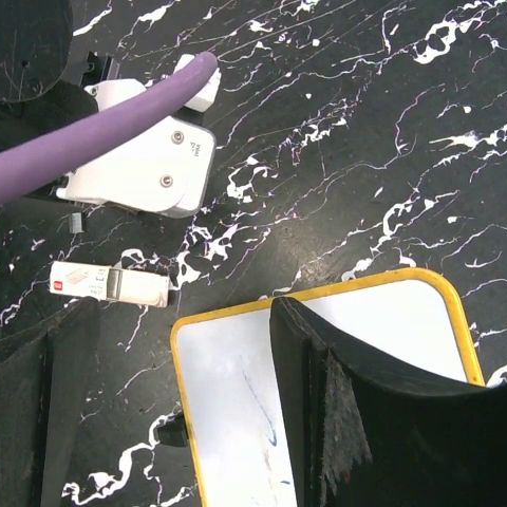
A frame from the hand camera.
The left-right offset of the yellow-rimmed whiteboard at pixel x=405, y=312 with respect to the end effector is 0.107m right.
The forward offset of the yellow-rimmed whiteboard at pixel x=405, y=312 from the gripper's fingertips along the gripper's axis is 0.027m.
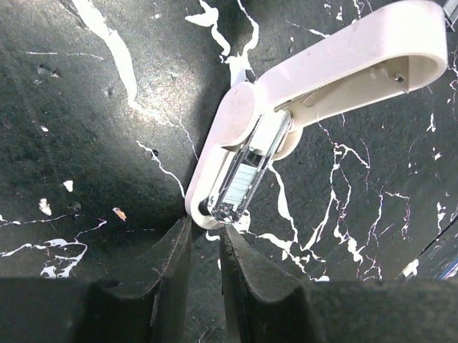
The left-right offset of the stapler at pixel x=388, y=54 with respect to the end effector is 0.047m right.
